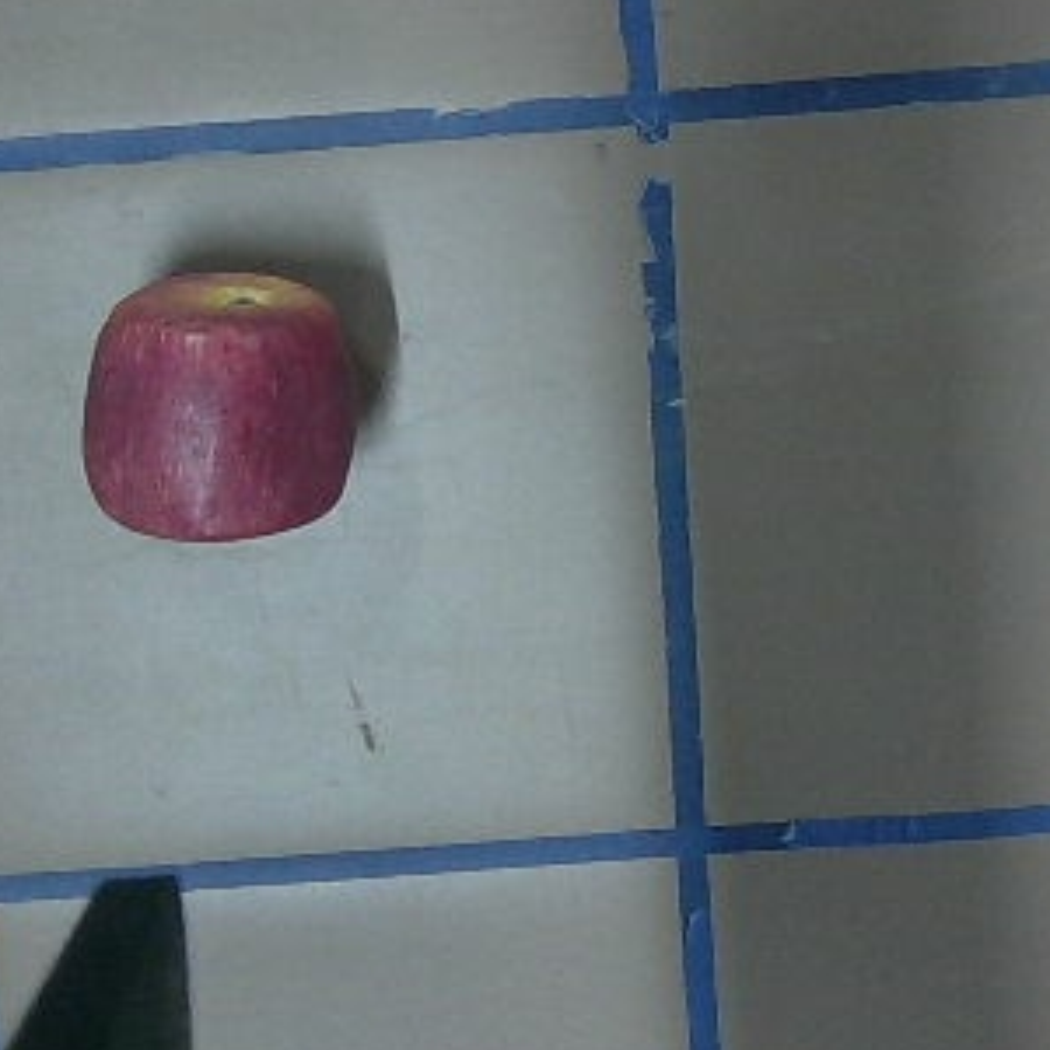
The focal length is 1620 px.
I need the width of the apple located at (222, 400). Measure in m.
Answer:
0.075 m
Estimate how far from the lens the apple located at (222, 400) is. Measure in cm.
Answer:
43.9 cm
